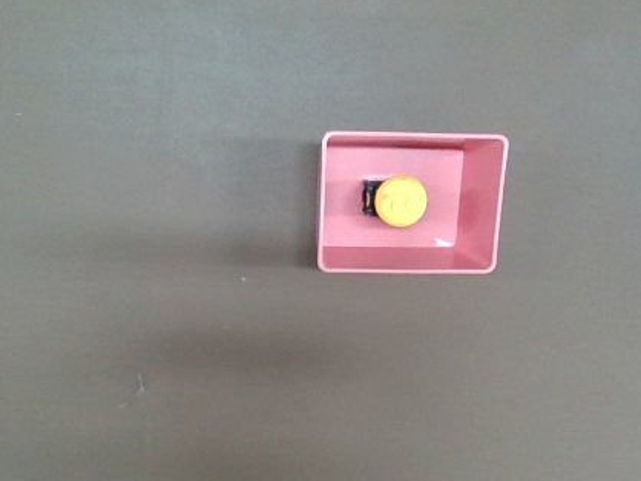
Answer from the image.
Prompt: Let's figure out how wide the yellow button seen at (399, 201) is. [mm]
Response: ~40mm

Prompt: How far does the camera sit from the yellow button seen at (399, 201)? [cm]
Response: ~44.8cm

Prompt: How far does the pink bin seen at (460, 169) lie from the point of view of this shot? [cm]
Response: ~52.8cm

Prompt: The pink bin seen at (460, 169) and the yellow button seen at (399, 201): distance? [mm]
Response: ~116mm

